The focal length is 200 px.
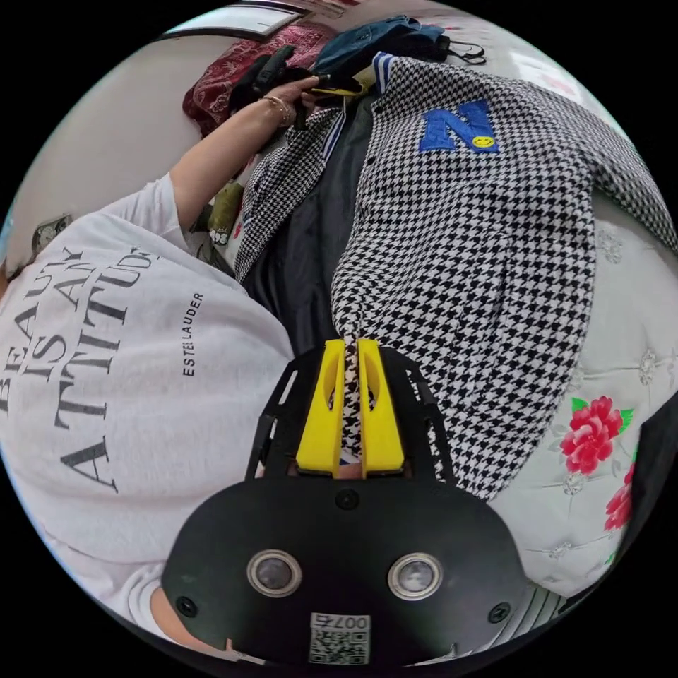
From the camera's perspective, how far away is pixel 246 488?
0.153 ft

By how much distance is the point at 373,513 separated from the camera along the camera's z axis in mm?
41

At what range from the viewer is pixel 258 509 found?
0.041 meters

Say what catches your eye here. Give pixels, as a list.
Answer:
- bedspread (614, 395)
- jacket (480, 234)

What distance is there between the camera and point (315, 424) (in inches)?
2.89

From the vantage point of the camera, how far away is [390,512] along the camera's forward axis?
0.133ft

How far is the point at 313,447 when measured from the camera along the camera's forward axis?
6.5 cm

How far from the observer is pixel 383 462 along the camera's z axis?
0.060 metres
